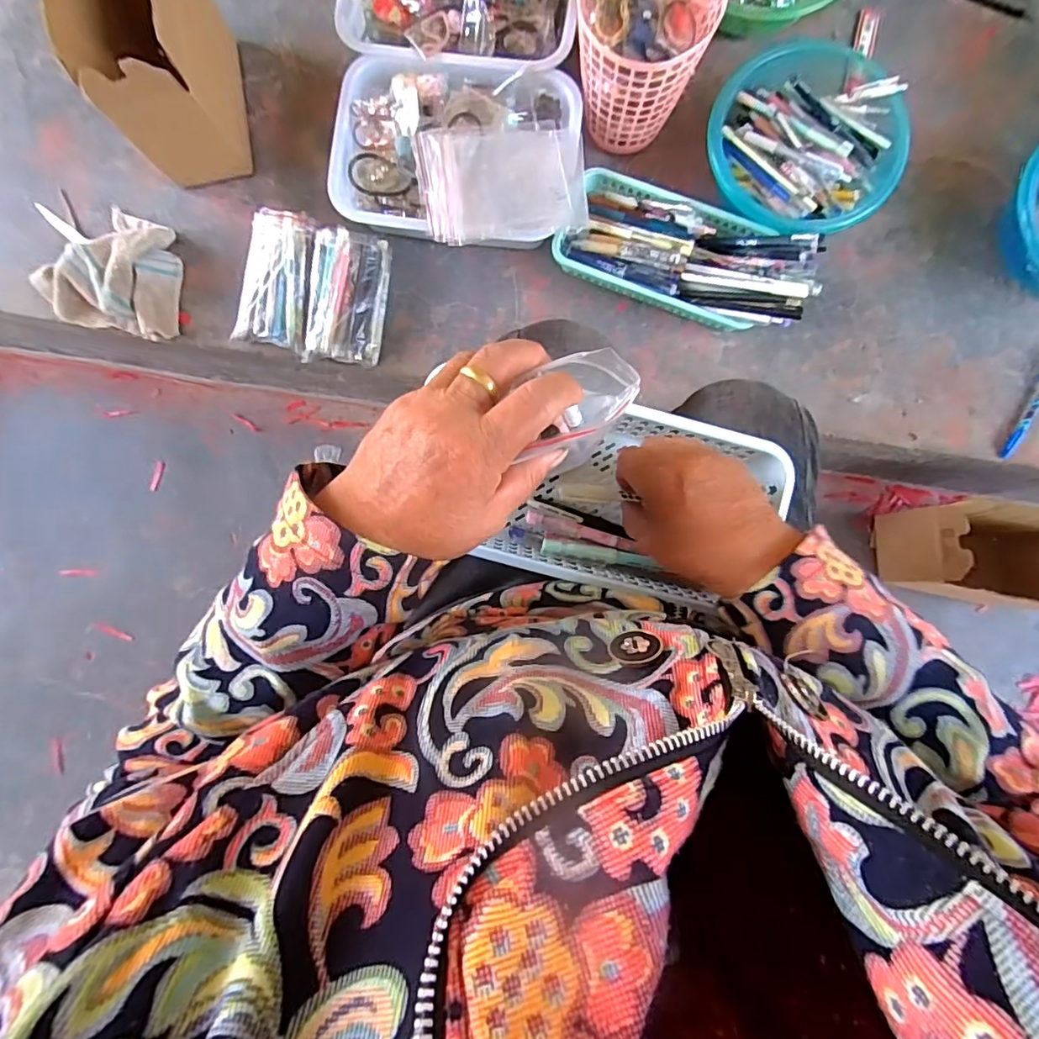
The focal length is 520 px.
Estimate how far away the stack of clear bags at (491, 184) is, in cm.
60.5
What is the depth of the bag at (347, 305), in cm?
66.1
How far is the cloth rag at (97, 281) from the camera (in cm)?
66.3
